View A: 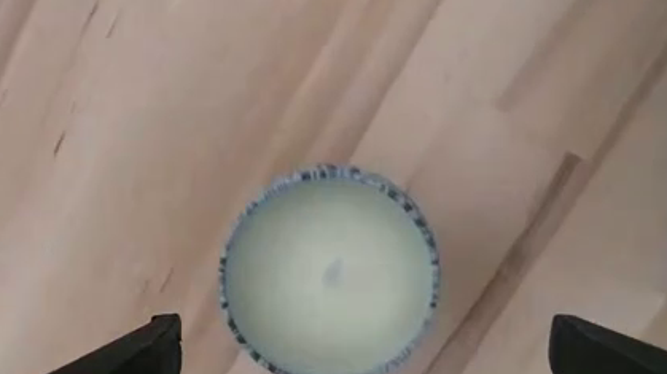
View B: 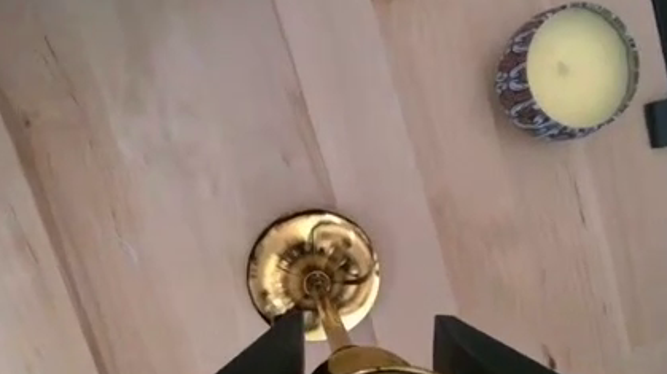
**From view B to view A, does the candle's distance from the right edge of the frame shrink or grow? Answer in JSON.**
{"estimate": "grow"}

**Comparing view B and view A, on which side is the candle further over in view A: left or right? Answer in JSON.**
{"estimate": "left"}

